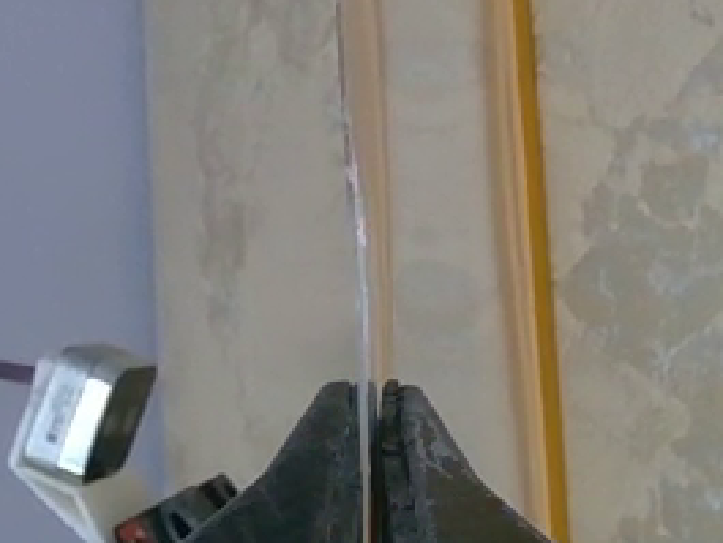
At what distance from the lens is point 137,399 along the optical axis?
1.387 feet

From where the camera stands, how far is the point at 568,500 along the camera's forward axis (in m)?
0.398

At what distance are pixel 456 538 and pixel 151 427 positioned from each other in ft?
2.557

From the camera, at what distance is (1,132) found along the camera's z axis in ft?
2.625

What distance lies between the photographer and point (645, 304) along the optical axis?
35.7 centimetres

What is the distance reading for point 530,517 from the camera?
41.4cm

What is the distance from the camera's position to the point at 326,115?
0.561 m

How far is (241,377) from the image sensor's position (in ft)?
2.241

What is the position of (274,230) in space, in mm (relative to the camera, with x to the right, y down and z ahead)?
(-46, -22, 625)

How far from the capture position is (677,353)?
0.346 m

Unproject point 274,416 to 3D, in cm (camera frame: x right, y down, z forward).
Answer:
(-4.6, 7.6, 63.7)

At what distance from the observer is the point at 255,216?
2.141 ft

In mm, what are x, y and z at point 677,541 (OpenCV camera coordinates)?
(93, 79, 349)

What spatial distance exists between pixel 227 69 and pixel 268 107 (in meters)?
0.063

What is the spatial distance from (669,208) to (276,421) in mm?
338
